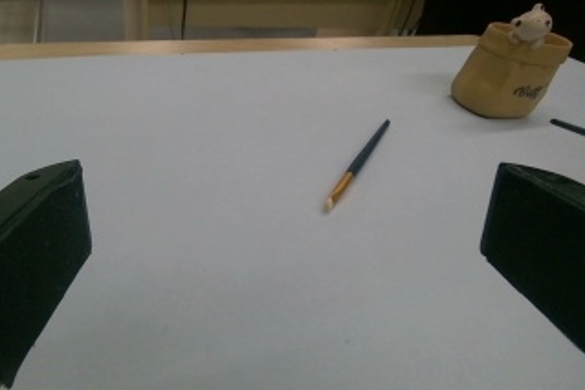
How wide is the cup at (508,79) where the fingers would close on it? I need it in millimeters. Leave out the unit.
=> 78
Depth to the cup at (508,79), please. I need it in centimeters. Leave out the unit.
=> 37.3
